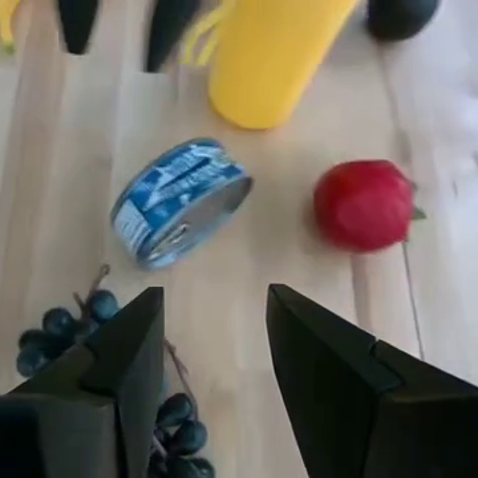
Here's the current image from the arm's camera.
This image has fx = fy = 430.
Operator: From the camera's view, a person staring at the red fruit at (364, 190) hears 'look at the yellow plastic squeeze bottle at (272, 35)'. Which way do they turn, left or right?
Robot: Left
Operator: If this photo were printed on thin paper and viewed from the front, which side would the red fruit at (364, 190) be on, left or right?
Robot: Right
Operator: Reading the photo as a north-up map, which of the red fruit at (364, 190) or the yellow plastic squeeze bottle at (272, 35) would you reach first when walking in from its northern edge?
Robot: The yellow plastic squeeze bottle
